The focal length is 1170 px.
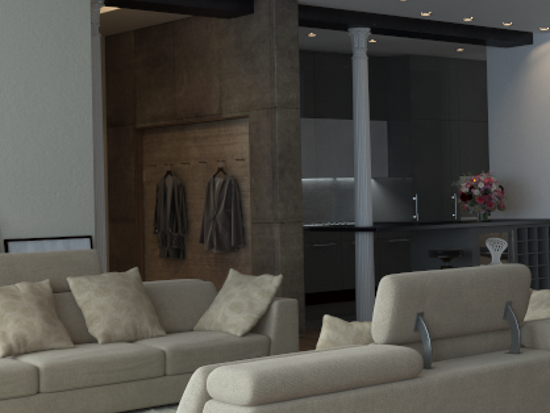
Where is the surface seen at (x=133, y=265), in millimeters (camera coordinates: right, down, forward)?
(-1437, 596, 12174)

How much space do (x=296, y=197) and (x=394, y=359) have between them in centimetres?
637

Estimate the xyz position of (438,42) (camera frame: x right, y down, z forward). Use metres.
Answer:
(1.90, -1.90, 13.37)

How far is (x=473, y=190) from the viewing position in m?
12.2

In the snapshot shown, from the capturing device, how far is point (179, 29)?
1141cm

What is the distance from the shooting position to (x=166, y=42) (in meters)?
11.6

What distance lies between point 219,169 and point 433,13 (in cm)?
257

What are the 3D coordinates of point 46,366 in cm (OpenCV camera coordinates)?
(-123, 86, 648)

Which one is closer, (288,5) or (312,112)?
(288,5)

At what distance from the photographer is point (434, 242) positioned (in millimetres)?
12237

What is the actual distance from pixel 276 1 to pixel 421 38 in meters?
2.53

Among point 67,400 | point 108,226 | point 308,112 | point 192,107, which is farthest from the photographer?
point 308,112

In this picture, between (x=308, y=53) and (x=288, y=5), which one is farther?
(x=308, y=53)

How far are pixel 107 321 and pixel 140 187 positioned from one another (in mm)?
5103

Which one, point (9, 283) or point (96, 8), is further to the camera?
point (96, 8)

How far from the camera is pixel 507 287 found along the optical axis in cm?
462

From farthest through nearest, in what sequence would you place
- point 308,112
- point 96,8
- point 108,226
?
point 308,112 → point 108,226 → point 96,8

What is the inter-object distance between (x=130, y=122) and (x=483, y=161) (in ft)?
17.0

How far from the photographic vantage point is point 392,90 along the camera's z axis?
14632 mm

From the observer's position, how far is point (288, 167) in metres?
10.3

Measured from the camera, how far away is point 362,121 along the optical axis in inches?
450

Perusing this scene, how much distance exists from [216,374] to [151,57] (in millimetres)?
8328

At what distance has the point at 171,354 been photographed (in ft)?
22.8
